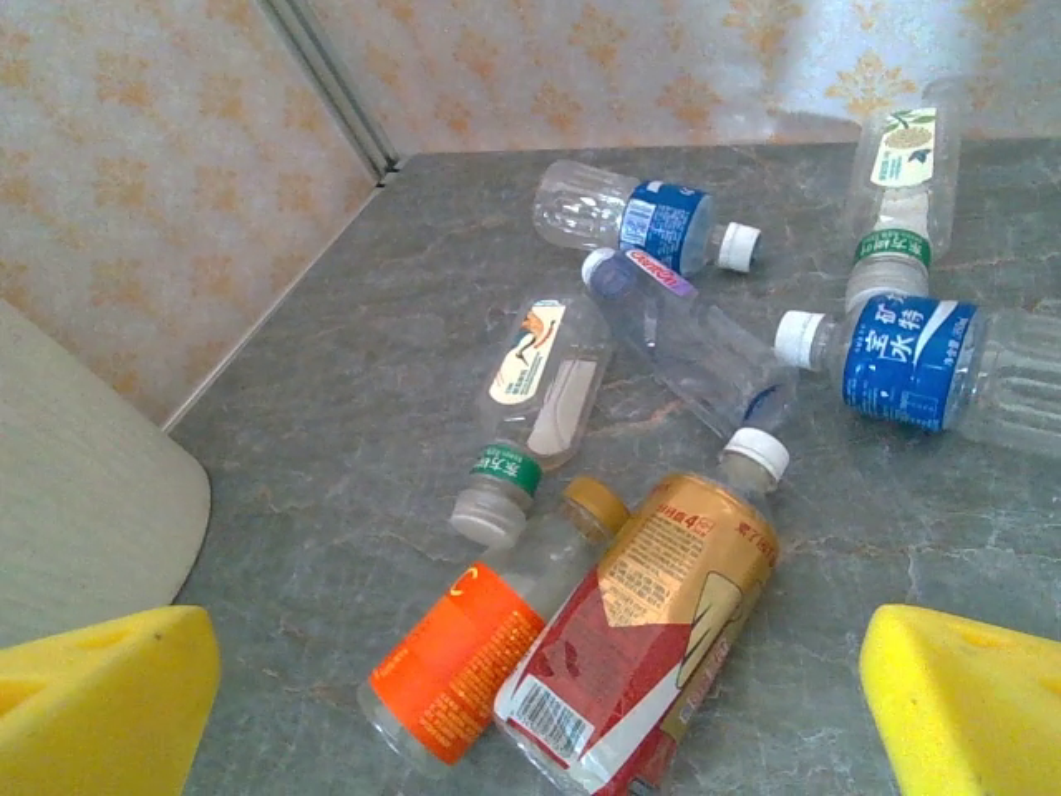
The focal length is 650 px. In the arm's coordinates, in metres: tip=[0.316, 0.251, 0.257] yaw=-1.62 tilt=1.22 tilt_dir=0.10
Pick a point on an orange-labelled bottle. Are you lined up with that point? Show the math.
Orange-labelled bottle: pixel (456, 664)
Where the gripper would land if lowered vertically: below the image
Offset right in the image ≈ -0.113 m
Offset up in the image ≈ 0.070 m
Image right, in the arm's axes = (cos(yaw), sin(yaw)) = (cos(-1.62), sin(-1.62)) = (-0.049, -0.999)
Image up, in the arm's axes = (-sin(yaw), cos(yaw)) = (0.999, -0.049)
Move = offset right · image right + offset up · image up = -0.113 · (-0.049, -0.999) + 0.070 · (0.999, -0.049) = (0.075, 0.109) m
Goal = tip + move = (0.316, 0.251) + (0.075, 0.109) = (0.391, 0.360) m
Distance to move = √(0.075² + 0.109²) = 0.132 m
Lined up (within 0.02 m)? 0.132 ≥ 0.02, so no
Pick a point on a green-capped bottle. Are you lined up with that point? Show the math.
Green-capped bottle: pixel (539, 390)
Where the gripper would land if lowered vertically: below the image
Offset right in the image ≈ -0.070 m
Offset up in the image ≈ 0.220 m
Image right, in the arm's axes = (cos(yaw), sin(yaw)) = (cos(-1.62), sin(-1.62)) = (-0.049, -0.999)
Image up, in the arm's axes = (-sin(yaw), cos(yaw)) = (0.999, -0.049)
Move = offset right · image right + offset up · image up = -0.070 · (-0.049, -0.999) + 0.220 · (0.999, -0.049) = (0.223, 0.059) m
Goal = tip + move = (0.316, 0.251) + (0.223, 0.059) = (0.539, 0.310) m
Distance to move = √(0.223² + 0.059²) = 0.231 m
Lined up (within 0.02 m)? 0.231 ≥ 0.02, so no
